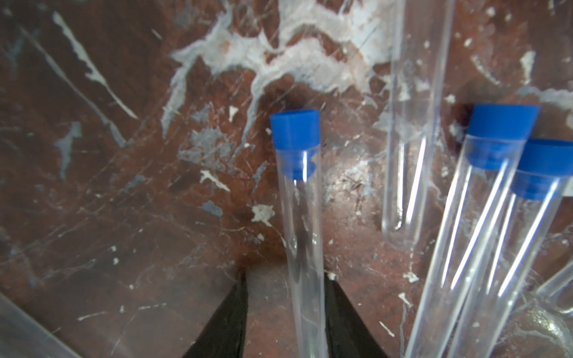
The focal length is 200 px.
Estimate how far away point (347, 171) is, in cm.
7.9
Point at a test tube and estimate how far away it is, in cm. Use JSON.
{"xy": [297, 195], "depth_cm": 7.9}
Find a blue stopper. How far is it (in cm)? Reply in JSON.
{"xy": [500, 123], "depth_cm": 6.5}
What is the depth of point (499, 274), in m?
0.102
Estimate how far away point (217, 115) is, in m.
0.070
